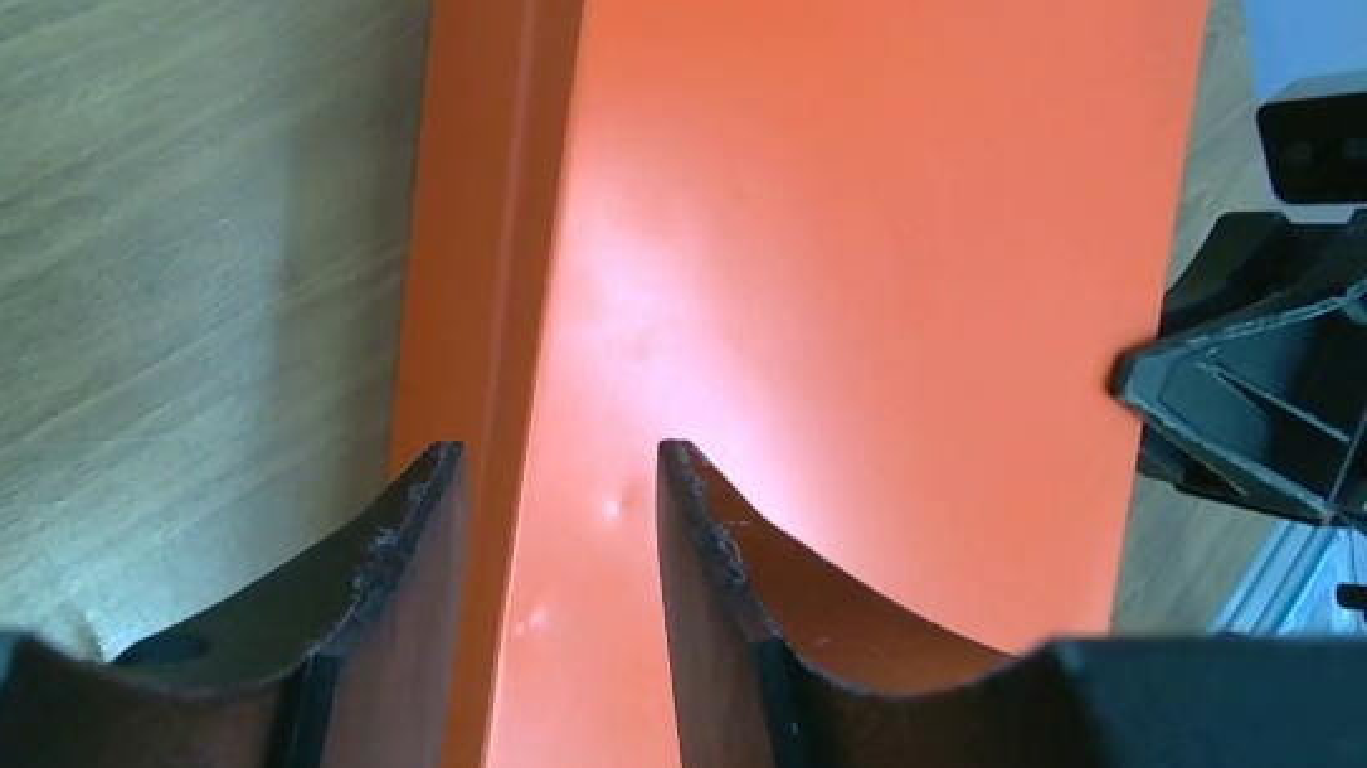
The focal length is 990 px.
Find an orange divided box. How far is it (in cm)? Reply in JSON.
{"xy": [816, 64], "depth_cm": 22.5}
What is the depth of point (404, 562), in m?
0.10
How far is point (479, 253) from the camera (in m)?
0.22
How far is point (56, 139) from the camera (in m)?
0.21
